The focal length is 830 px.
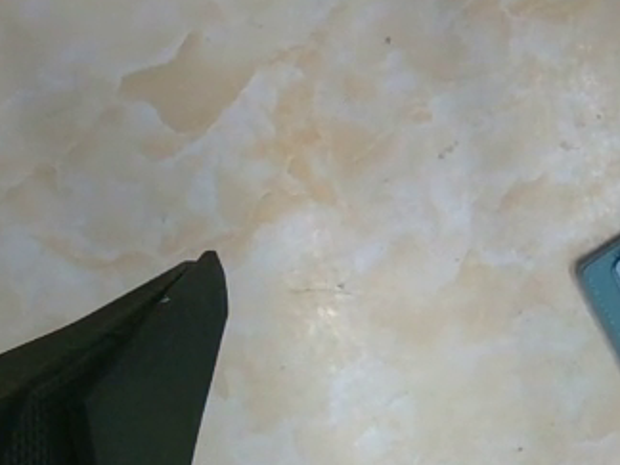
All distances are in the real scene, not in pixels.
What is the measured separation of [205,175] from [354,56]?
0.065 meters

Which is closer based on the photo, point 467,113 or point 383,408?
point 467,113

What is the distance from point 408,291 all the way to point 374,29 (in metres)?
0.096

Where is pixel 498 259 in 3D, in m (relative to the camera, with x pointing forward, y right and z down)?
(0.305, 0.071, 0.010)

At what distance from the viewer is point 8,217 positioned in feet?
0.954

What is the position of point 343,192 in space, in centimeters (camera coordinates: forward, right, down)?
(29.6, 1.3, -1.4)

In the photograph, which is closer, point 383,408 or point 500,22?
point 500,22

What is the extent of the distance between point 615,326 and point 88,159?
199 mm

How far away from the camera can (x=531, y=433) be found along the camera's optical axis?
0.322 meters

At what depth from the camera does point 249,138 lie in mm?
290

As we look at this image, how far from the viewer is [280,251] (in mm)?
299

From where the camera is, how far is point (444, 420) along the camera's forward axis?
1.044 ft

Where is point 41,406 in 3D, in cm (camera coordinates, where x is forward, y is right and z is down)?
(9.3, -2.7, 1.8)

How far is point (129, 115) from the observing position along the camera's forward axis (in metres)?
0.286

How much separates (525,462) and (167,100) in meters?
0.193

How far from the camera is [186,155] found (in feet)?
0.951

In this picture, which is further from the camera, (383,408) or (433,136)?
(383,408)

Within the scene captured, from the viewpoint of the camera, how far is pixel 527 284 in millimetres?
309

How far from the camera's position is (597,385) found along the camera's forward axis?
32.0 cm

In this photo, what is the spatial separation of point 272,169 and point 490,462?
14.3 centimetres
